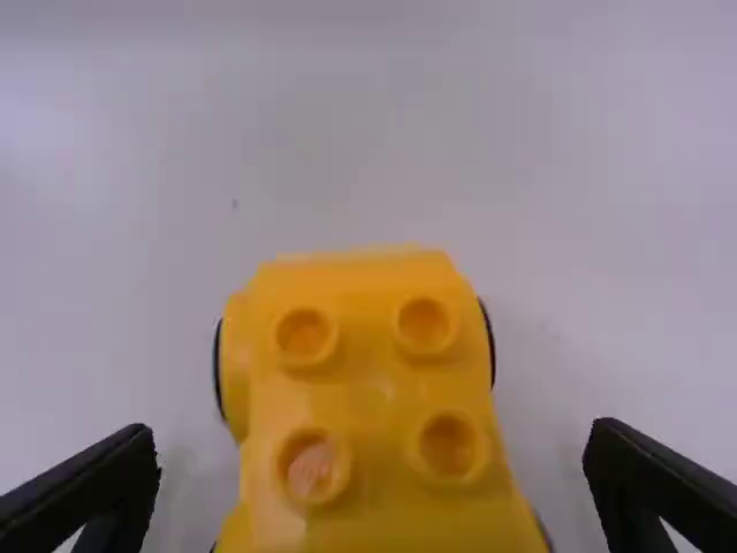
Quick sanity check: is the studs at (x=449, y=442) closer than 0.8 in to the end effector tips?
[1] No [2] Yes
[1] No

